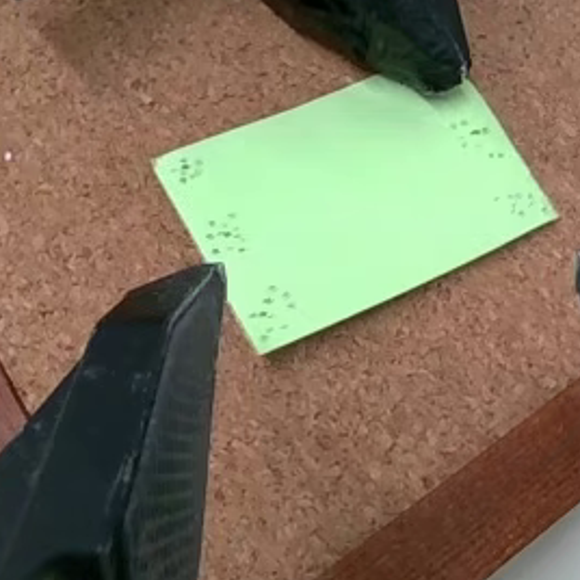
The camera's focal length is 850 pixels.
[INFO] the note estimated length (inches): 3
